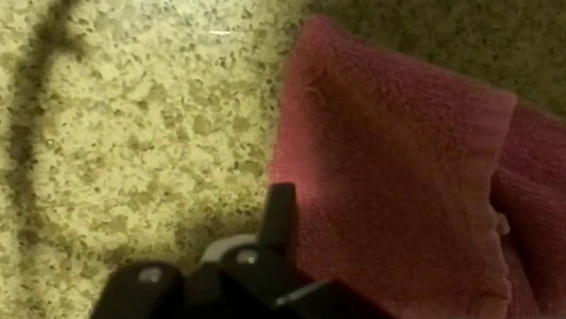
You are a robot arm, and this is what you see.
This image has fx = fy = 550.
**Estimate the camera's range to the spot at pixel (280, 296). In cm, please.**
The depth is 10.0 centimetres.

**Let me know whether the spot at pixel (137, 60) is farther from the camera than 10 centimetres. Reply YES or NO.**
YES.

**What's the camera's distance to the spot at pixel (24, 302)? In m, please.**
Roughly 0.236 metres.

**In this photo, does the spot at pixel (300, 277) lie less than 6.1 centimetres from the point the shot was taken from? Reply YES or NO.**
NO.

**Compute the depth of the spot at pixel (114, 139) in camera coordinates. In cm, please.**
Roughly 22.9 centimetres from the viewpoint.

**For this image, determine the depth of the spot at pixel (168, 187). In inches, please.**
About 9.2 inches from the camera.

